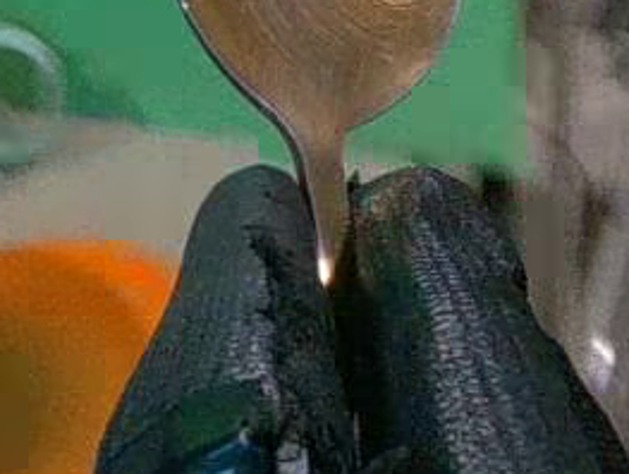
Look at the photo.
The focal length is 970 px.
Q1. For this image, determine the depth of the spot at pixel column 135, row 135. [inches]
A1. 15.5

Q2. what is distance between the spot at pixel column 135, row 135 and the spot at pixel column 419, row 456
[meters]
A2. 0.342

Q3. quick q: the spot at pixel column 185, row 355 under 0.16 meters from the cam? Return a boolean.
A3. True

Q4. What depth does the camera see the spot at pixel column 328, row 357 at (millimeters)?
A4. 70

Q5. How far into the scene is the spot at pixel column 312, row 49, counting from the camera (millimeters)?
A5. 109

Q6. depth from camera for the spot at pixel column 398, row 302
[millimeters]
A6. 74

